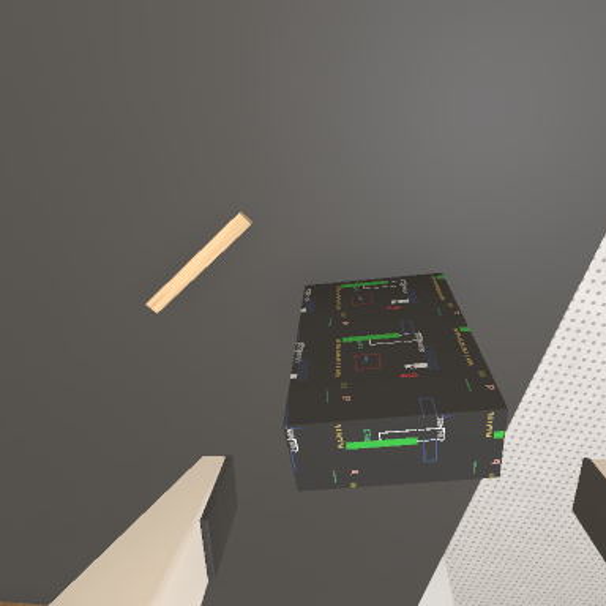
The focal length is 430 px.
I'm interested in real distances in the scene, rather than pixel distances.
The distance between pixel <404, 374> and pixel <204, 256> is 16.7 centimetres.
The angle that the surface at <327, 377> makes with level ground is 90°.
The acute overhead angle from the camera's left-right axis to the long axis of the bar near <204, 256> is 44°.
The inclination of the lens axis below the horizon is 60°.
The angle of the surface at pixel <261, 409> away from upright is 90°.
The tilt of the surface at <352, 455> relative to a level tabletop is 0°.
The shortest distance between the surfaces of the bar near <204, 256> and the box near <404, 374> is 5.9 centimetres.
